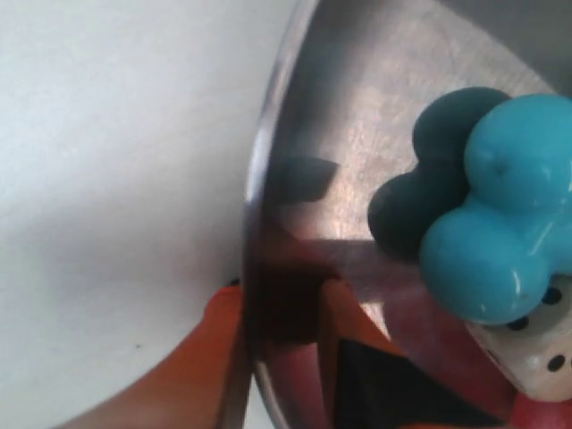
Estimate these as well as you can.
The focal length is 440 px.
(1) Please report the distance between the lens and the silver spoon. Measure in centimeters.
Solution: I don't see a silver spoon.
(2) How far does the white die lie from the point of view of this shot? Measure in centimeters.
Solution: 12.3 centimeters
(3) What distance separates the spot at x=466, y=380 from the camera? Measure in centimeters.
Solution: 14.7 centimeters
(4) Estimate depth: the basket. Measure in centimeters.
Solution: I don't see any basket in this image.
